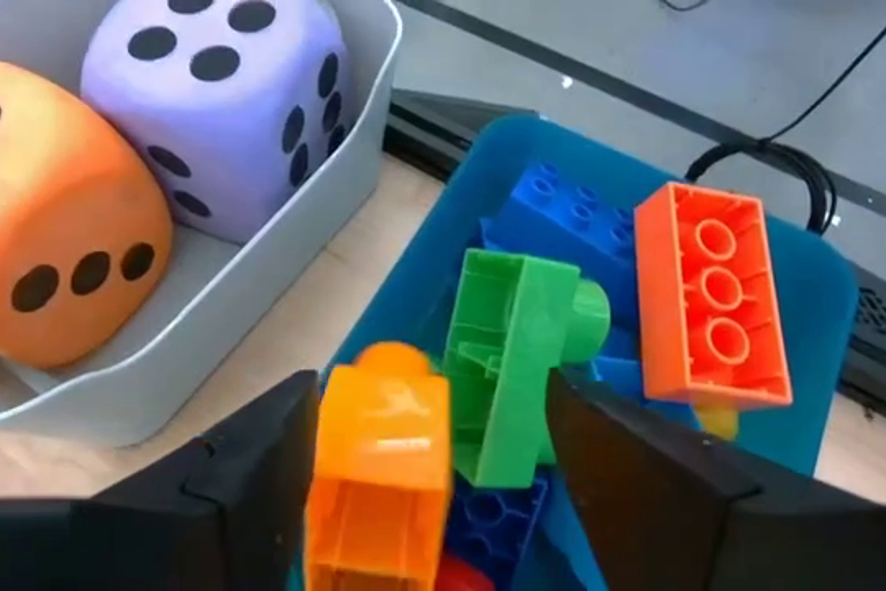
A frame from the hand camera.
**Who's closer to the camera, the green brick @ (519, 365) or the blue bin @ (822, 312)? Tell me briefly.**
The green brick is nearer.

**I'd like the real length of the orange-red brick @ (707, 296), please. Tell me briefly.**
About 6.9 cm, I think.

